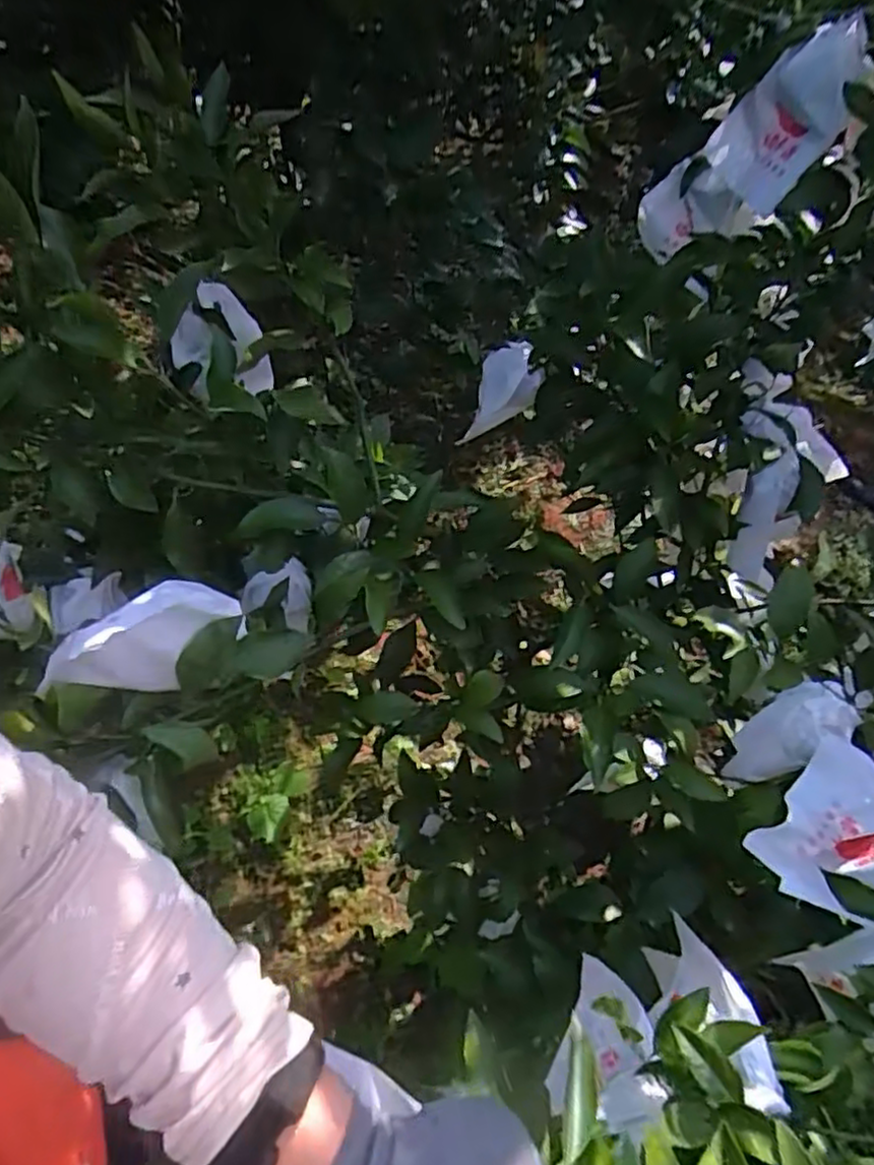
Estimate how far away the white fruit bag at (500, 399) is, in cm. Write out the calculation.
Opposite edges: (528, 343), (457, 443)
True size ≈ 15.1 cm
Apparent size = √((528 - 457)² + (443 - 343)²) = 123 px
Focal length ≈ 700 px
Distance from the camera = focal length × true size / apparent size = 700 × 15.1 / 123 = 85.9 cm
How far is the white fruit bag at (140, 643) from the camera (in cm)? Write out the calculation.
Opposite edges: (38, 693), (218, 591)
True size ≈ 15.4 cm
Apparent size = √((218 - 38)² + (693 - 591)²) = 207 px
Distance from the camera = focal length × true size / apparent size = 700 × 15.4 / 207 = 52.1 cm
